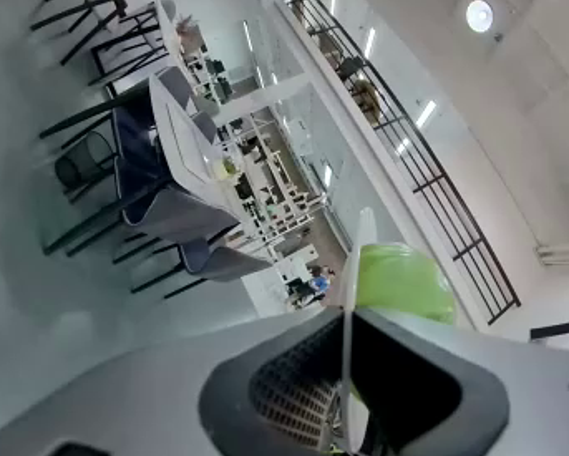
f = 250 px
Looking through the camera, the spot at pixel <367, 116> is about 401.4 cm away.
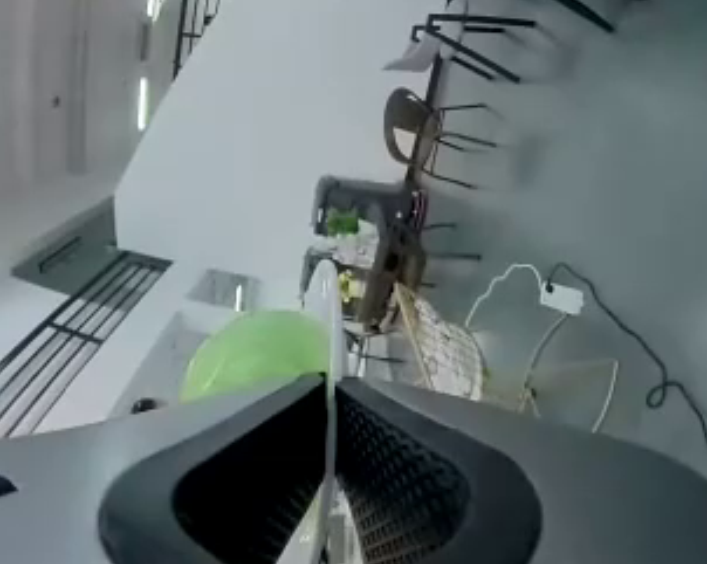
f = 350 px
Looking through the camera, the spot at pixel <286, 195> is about 365.6 cm away.
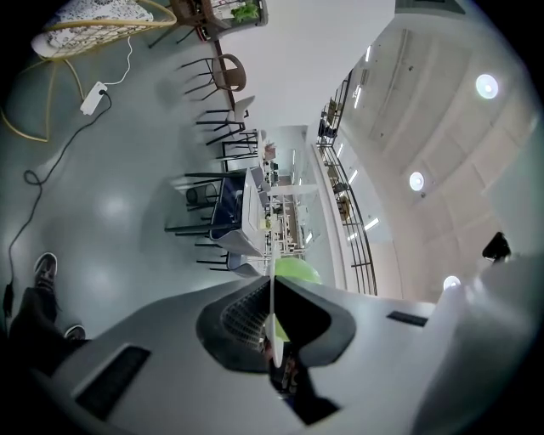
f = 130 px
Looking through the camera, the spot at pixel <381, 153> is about 419.7 cm away.
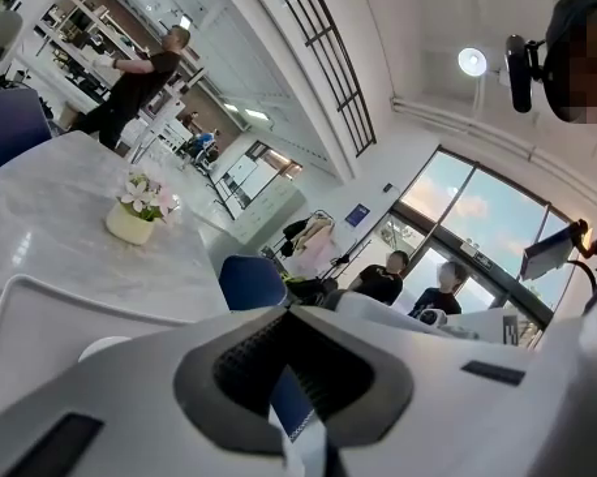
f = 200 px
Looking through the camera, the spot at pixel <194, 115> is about 439.8 cm away.
